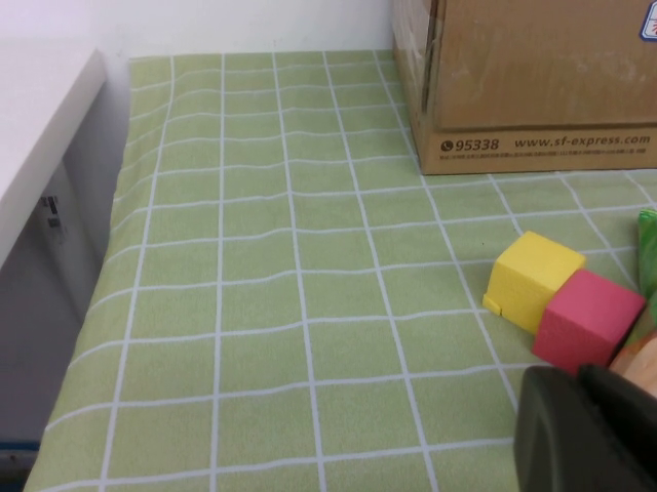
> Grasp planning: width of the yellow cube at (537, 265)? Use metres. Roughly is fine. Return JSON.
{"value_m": 0.03}
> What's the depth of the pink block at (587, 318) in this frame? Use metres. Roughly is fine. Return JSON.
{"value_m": 0.31}
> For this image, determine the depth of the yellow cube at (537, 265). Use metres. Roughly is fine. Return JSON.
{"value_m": 0.33}
